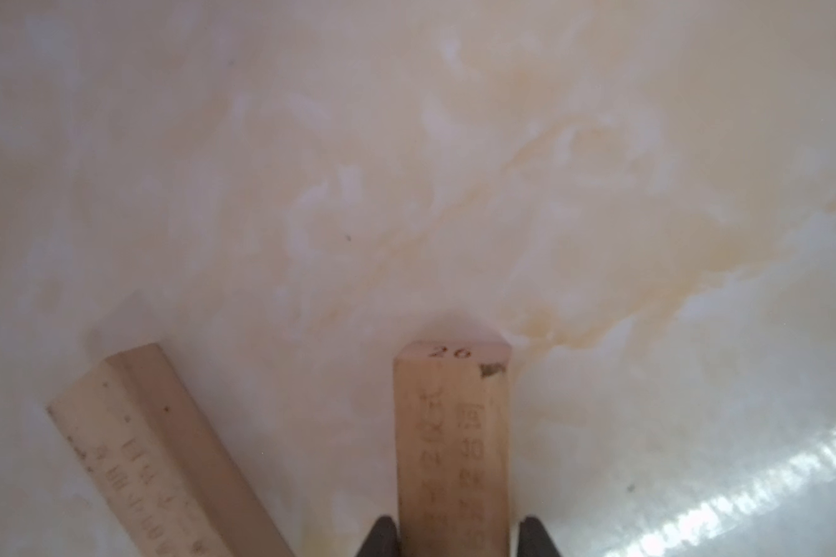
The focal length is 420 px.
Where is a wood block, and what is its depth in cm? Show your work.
Pixel: (448, 377)
Opposite edges: (399, 509), (509, 509)
Size in pixels = 509 − 399 = 110 px
Actual size ≈ 2.3 cm
Distance = focal length × actual size ÷ size in pixels = 420 × 2.3 ÷ 110 = 8.8 cm
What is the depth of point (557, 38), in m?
0.084
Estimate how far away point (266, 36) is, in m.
0.093
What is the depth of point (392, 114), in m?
0.091
